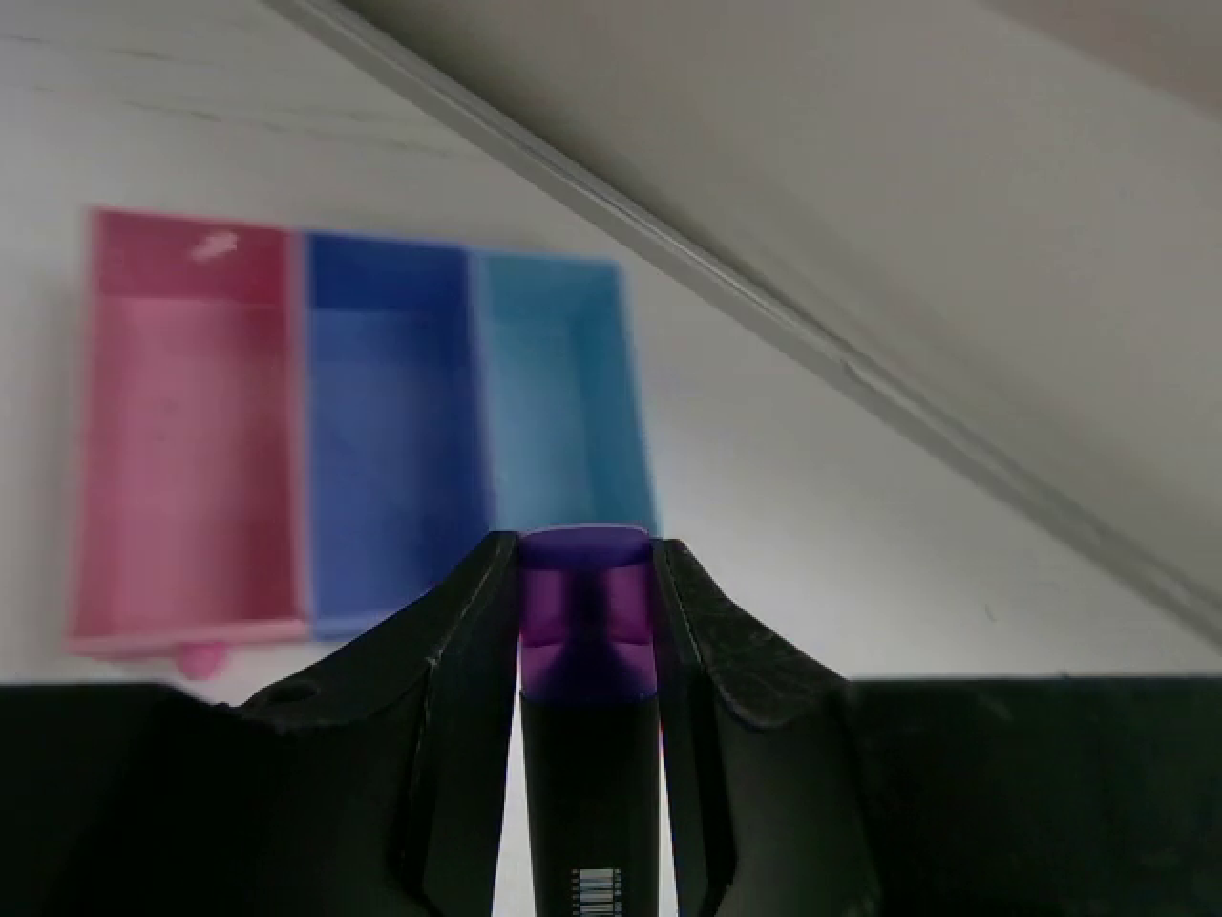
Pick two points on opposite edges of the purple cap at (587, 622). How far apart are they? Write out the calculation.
Physical size ≈ 3.2 cm
Opposite edges: (585, 526), (589, 703)
Apparent size = √((589 - 585)² + (703 - 526)²) = 177 px
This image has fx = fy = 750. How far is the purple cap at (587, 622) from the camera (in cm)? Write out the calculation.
Depth = focal length · physical size / apparent size = 750 · 3.2 / 177 = 13.6 cm
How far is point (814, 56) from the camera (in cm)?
37.6
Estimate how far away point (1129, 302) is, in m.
0.413
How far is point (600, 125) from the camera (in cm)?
47.6
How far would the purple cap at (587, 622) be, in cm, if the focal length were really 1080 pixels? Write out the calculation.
Depth = focal length · physical size / apparent size = 1080 · 3.2 / 177 = 19.5 cm
